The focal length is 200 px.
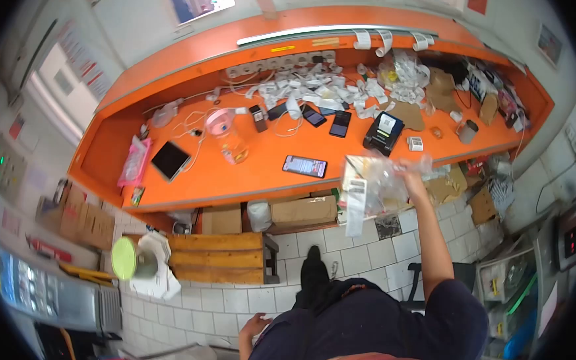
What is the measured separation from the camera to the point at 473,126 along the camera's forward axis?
0.68m

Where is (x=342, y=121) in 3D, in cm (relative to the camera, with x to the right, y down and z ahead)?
(26.1, -27.9, 91.9)

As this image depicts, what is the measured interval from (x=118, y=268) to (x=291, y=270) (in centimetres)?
117.8

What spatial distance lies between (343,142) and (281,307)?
1.17 m

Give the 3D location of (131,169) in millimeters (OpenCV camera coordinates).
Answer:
(-917, -48, 932)

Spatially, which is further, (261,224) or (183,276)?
(261,224)

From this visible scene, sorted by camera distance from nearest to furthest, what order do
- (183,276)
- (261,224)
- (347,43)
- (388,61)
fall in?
(347,43)
(388,61)
(183,276)
(261,224)

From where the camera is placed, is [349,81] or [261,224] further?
[261,224]

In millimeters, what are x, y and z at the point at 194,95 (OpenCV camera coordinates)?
(-639, -570, 1200)

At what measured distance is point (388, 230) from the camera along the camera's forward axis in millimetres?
1381

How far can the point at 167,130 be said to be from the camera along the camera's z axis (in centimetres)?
107.7

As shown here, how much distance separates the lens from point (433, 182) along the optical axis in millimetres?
1125

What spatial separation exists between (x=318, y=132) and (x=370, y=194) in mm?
441

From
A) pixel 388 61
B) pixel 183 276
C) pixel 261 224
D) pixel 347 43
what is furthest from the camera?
pixel 261 224

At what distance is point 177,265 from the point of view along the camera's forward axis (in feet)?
3.40

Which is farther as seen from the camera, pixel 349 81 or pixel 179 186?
pixel 349 81

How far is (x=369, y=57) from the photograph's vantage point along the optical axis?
1024 mm

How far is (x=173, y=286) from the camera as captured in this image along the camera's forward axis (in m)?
0.98

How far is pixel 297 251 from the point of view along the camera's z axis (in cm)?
143.3

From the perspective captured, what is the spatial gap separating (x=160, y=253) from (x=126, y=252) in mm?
261

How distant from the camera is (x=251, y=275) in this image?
3.172 ft

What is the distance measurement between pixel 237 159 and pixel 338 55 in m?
0.85

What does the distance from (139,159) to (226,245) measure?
73.0 centimetres
